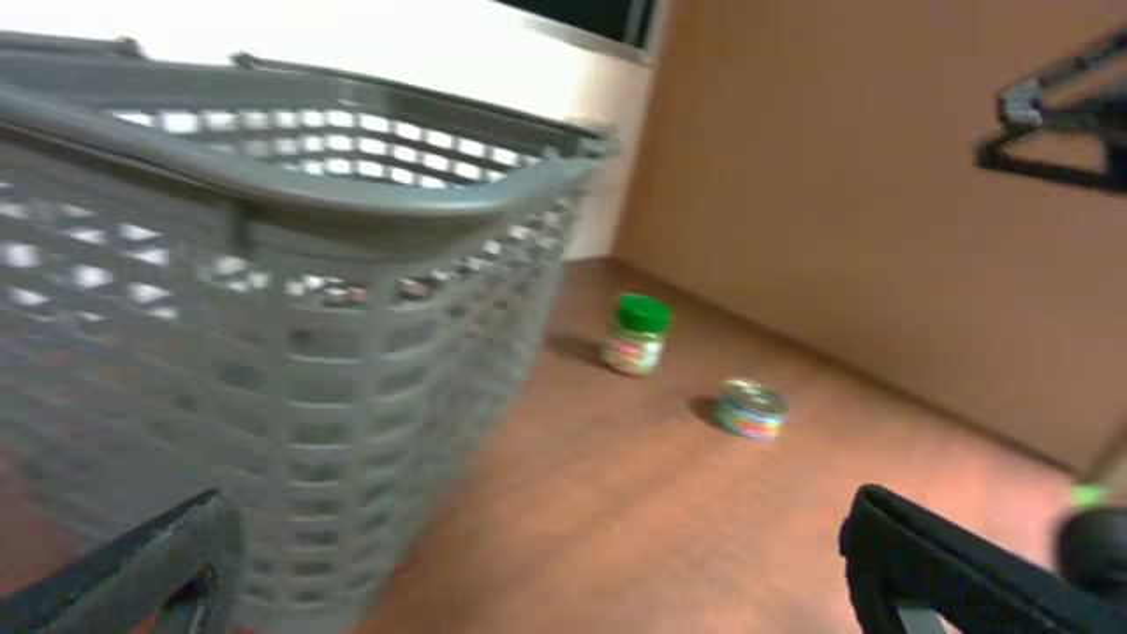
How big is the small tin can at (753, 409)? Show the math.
True size ≈ 7.4 cm
Opposite edges: (719, 398), (784, 420)
Size in the image = √((784 - 719)² + (420 - 398)²) = 69 px
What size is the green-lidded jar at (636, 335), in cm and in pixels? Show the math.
True size ≈ 9.6 cm
Opposite edges: (626, 371), (648, 297)
Size in the image = √((648 - 626)² + (371 - 297)²) = 77 px
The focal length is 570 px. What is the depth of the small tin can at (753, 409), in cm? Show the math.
Depth = focal length · true size / size in the image = 570 · 7.4 / 69 = 61.1 cm
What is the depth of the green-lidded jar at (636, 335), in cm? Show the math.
Depth = focal length · true size / size in the image = 570 · 9.6 / 77 = 71.1 cm
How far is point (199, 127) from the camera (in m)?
0.408
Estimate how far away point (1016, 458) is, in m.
0.757
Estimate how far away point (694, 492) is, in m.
0.533
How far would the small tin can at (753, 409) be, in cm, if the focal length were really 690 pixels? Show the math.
Depth = focal length · true size / size in the image = 690 · 7.4 / 69 = 74.0 cm
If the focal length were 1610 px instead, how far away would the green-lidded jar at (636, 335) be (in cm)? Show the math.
Depth = focal length · true size / size in the image = 1610 · 9.6 / 77 = 200.7 cm
